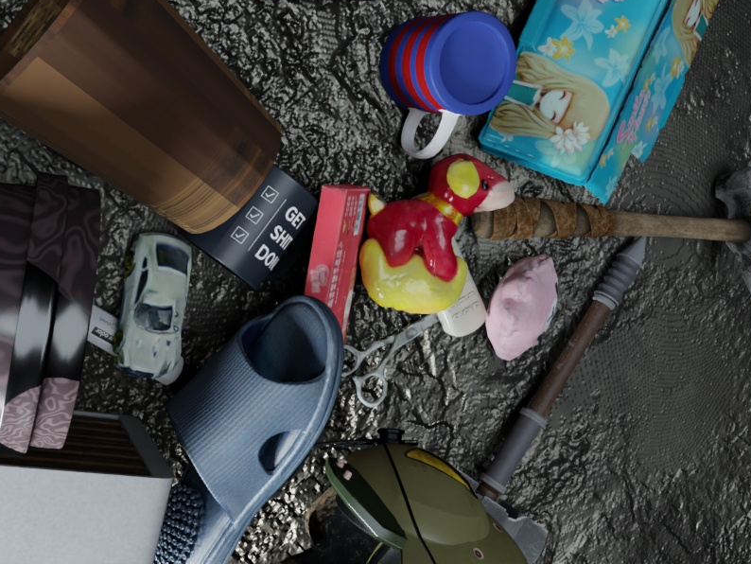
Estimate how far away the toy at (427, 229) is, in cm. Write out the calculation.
Edge pixels: (439, 161), (438, 313)
True size: about 11.9 cm
Size in the image = sqrt((439 - 438)^2 + (313 - 161)^2) = 152 px
Focal length: about 870 px
Distance from the camera = focal length * true size / size in the image = 870 * 11.9 / 152 = 68.1 cm
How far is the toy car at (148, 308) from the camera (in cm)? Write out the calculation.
Edge pixels: (160, 232), (146, 377)
True size: about 10.5 cm
Size in the image = sqrt((160 - 146)^2 + (377 - 232)^2) = 146 px
Distance from the camera = focal length * true size / size in the image = 870 * 10.5 / 146 = 62.6 cm
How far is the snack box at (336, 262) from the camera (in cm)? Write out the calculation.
Edge pixels: (366, 187), (342, 339)
True size: about 11.7 cm
Size in the image = sqrt((366 - 342)^2 + (339 - 187)^2) = 154 px
Distance from the camera = focal length * true size / size in the image = 870 * 11.7 / 154 = 66.1 cm
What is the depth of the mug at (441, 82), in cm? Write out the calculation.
Edge pixels: (433, 15), (433, 156)
True size: about 10.8 cm
Size in the image = 156 - 15 = 141 px
Distance from the camera = focal length * true size / size in the image = 870 * 10.8 / 141 = 66.6 cm
